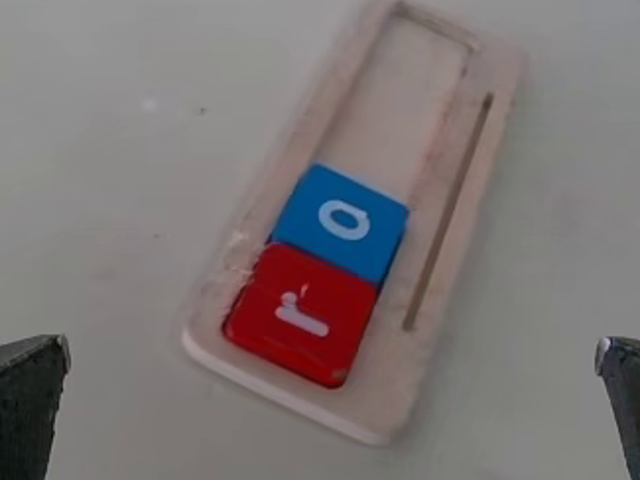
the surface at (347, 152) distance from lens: 9 inches
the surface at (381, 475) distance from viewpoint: 7 inches
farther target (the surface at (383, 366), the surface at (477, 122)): the surface at (477, 122)
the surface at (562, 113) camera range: 11 inches
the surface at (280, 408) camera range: 7 inches
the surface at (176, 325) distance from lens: 7 inches
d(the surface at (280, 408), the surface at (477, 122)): 5 inches
